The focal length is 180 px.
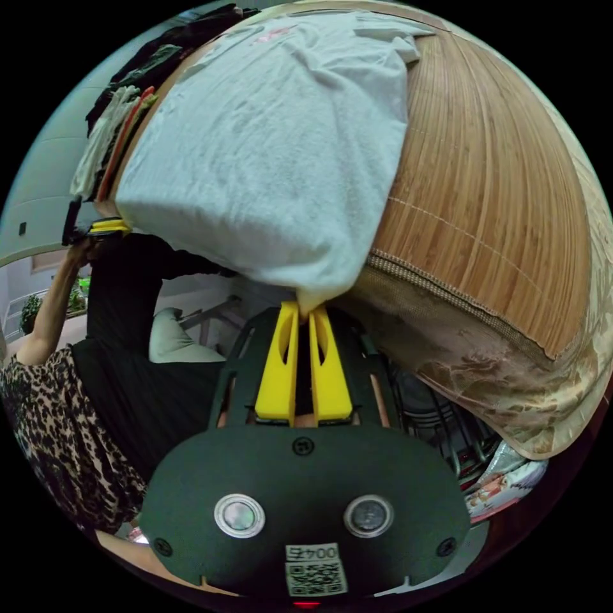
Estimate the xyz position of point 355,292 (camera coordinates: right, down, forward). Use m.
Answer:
(0.040, -0.015, 0.149)

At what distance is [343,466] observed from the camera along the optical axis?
3.9cm

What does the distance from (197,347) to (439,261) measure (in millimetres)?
564

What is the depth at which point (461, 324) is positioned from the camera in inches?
4.45

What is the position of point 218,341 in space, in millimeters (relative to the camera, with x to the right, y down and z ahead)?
(-558, 197, 1004)

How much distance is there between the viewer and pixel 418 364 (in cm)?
21.3

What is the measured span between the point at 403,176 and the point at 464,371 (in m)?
0.223

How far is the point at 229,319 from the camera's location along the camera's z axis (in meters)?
0.804

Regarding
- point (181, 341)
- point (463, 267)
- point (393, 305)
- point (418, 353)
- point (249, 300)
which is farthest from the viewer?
point (249, 300)

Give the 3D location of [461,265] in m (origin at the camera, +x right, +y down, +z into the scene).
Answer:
(0.110, -0.032, 0.098)

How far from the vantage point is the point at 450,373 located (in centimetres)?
18.1

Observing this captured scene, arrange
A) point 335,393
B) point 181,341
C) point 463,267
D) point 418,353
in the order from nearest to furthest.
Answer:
1. point 335,393
2. point 463,267
3. point 418,353
4. point 181,341

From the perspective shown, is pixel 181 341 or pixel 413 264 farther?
pixel 181 341

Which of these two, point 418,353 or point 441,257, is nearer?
point 441,257

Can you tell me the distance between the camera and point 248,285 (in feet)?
3.039

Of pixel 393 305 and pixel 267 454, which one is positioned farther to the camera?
pixel 393 305

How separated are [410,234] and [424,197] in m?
0.033

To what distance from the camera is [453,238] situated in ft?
0.317

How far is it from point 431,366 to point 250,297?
2.892ft

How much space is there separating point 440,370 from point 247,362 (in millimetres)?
239

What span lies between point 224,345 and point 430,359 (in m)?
1.058

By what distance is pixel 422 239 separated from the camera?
0.106 metres

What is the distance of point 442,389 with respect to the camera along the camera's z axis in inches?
7.74
